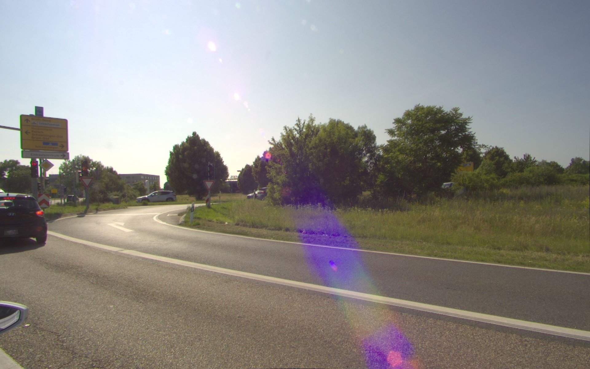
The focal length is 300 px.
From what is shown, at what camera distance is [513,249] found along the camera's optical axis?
8083 millimetres

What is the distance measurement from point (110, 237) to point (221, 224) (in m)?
5.02

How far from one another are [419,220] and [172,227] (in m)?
10.5

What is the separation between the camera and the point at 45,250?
7.81 meters

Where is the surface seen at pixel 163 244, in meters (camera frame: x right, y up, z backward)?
(-3.82, -1.53, -8.77)

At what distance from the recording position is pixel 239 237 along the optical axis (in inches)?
398

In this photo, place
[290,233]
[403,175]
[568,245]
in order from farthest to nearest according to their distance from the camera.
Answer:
[403,175] > [290,233] > [568,245]

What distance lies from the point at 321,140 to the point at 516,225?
13838mm

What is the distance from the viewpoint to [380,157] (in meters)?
29.8

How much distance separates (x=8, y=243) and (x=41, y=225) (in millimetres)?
962

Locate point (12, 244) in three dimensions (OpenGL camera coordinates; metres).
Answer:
(-8.13, -1.49, -8.65)

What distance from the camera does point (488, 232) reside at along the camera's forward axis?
10274 mm

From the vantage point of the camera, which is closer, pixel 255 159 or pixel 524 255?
pixel 524 255

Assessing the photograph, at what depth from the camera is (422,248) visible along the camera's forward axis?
8314mm

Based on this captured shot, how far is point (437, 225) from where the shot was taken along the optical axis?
38.2 feet

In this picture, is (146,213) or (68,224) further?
(146,213)

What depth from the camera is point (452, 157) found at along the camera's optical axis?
29085 mm

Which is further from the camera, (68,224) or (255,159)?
(255,159)

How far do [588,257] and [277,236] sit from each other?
8326 mm

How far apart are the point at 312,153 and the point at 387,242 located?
556 inches

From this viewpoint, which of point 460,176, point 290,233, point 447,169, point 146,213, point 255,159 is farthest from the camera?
point 255,159

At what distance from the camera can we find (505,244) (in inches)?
335

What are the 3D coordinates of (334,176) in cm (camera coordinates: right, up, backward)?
(296, 101, -2265)
